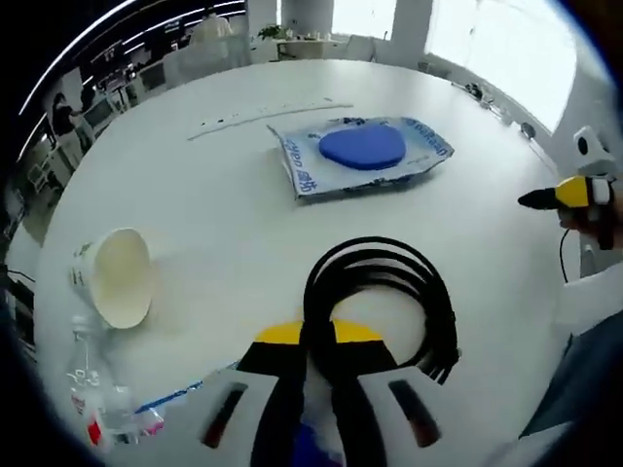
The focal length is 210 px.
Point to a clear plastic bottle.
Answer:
[97,399]

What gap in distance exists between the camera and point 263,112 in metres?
0.29

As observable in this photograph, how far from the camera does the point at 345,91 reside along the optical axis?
0.37 metres

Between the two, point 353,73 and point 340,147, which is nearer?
point 340,147

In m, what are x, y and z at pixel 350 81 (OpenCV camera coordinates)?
(0.086, -0.401, 0.439)

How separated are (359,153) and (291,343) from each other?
0.624 feet

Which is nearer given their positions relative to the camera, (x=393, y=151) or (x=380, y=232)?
(x=380, y=232)

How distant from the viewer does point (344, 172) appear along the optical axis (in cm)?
19.5

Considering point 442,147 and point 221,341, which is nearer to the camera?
point 221,341

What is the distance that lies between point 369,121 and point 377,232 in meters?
0.17

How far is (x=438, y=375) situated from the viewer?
0.09 metres

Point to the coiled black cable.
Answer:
(384, 302)

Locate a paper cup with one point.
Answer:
(115, 278)

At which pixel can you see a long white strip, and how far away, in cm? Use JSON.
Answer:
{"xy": [263, 115], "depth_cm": 28.4}

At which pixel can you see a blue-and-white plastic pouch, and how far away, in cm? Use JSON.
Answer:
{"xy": [304, 167], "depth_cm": 19.2}

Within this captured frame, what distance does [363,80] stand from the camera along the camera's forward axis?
1.519 ft

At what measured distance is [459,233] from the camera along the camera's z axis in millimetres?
176

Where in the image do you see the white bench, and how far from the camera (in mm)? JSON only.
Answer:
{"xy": [224, 213], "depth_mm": 171}

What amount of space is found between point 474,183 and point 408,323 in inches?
9.17

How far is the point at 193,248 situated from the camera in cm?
14.9

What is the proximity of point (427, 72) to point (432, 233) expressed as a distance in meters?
2.19

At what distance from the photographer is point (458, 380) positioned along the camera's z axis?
9.8 cm

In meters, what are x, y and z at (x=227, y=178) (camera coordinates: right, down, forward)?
(-0.096, -0.055, 0.197)
